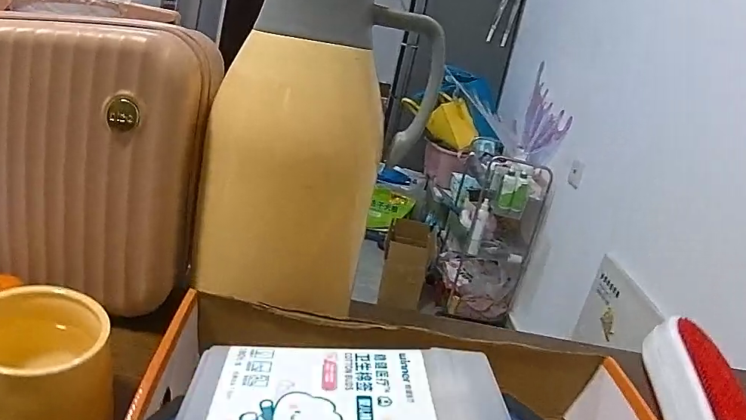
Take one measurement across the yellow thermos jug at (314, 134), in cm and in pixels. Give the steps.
Real size ≈ 15.0 cm
Edge pixels: (212, 107), (401, 158)
Size in pixels = √((401 − 212)² + (158 − 107)²) = 196 px
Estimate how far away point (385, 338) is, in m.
0.40
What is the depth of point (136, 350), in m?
0.42
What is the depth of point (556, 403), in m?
0.43
